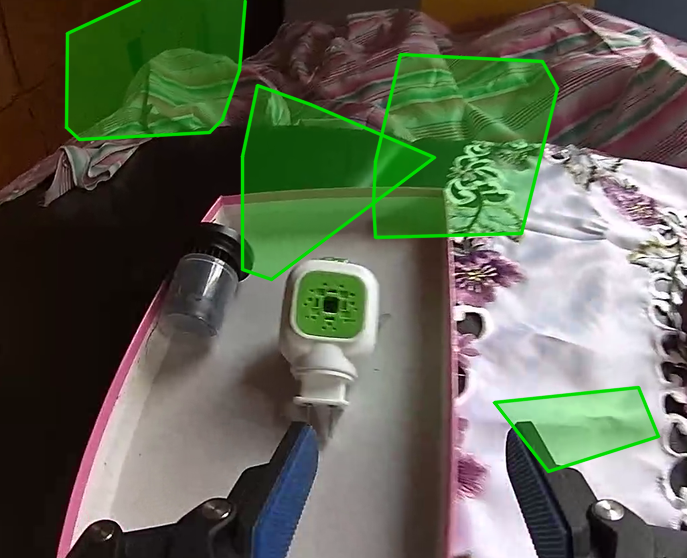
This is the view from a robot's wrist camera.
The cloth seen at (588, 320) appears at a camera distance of 23.5 centimeters.
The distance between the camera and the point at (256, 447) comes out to 20.2 centimeters.
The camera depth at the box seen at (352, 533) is 16.3 centimeters.
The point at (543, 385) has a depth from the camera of 20.7 centimeters.
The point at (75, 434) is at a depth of 23.2 centimeters.
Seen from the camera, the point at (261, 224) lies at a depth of 33.6 centimeters.
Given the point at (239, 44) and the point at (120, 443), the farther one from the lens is the point at (239, 44).
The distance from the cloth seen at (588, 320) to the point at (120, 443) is 30.7 centimeters.
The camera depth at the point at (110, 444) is 19.8 centimeters.
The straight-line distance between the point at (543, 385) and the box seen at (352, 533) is 13.3 centimeters.
